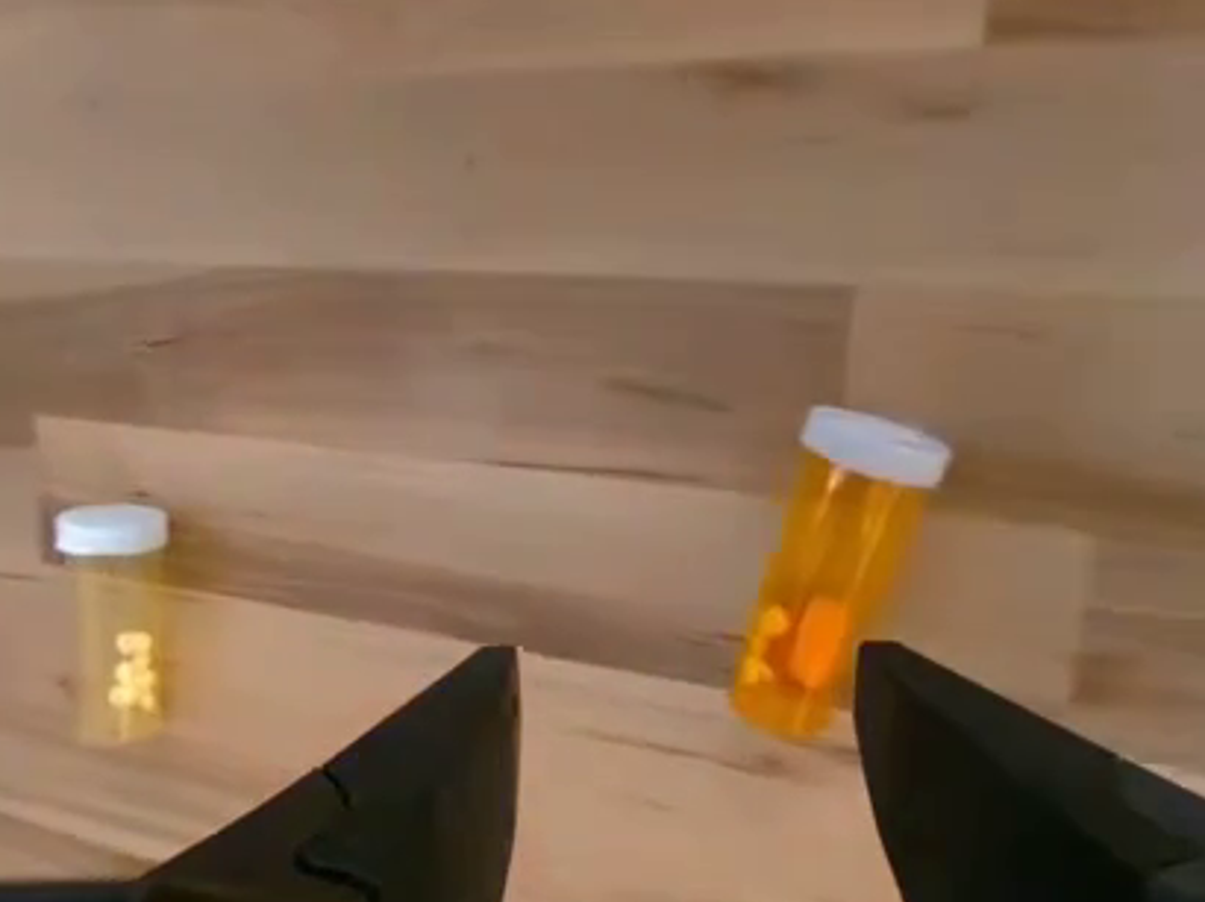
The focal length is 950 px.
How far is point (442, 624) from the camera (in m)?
0.234
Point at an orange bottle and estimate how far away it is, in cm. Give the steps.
Pixel: (833, 577)
Opposite edges: (761, 731), (887, 417)
Size in the image = √((887 − 761)² + (731 − 417)²) = 338 px
True size ≈ 6.8 cm
Distance = focal length × true size / size in the image = 950 × 6.8 / 338 = 19.1 cm
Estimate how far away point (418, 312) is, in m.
0.223
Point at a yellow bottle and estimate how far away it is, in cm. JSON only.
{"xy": [110, 612], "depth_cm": 26.3}
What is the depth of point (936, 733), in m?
0.084
